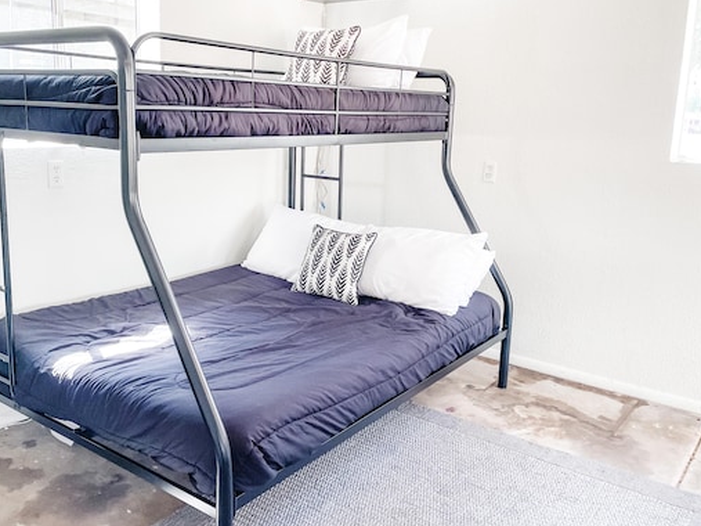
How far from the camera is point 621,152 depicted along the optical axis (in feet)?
9.73

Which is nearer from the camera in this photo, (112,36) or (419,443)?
(112,36)

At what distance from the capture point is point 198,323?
2.54m

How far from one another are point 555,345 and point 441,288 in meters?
0.81

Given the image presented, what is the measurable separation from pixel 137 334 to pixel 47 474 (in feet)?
1.74

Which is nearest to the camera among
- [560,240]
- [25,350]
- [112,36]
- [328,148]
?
[112,36]

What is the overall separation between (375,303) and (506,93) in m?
1.20

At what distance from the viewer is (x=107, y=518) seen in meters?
2.02

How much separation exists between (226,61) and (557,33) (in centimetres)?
152

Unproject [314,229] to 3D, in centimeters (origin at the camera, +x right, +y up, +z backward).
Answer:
(-17, 16, -315)

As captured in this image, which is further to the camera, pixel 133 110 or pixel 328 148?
pixel 328 148

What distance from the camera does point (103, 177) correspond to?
2741 mm

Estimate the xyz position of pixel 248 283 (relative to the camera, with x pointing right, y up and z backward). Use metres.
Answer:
(-0.47, -0.09, -3.11)

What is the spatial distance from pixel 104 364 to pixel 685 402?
2.35m

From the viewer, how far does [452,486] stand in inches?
89.4

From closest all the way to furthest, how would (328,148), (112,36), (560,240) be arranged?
(112,36), (560,240), (328,148)

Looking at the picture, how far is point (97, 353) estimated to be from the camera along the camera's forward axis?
2.17m

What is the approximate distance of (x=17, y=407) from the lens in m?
2.19

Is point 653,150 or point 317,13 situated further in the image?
point 317,13

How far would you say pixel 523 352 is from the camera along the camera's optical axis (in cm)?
339

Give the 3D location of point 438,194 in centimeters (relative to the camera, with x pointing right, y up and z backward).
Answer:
(45, 35, -352)

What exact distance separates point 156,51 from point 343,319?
1.43 meters

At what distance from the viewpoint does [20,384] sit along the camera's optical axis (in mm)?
2164
